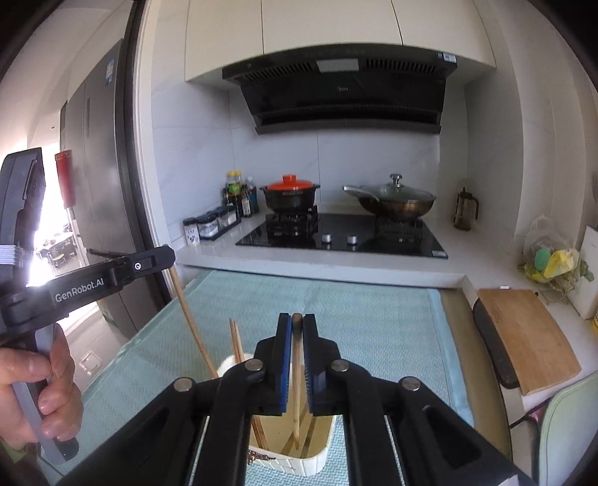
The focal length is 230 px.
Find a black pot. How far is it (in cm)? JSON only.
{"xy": [299, 199], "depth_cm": 87.3}
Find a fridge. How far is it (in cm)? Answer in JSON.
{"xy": [108, 211], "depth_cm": 80.1}
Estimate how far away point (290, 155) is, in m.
1.103
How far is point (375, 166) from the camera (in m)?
1.008
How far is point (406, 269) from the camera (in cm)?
59.5
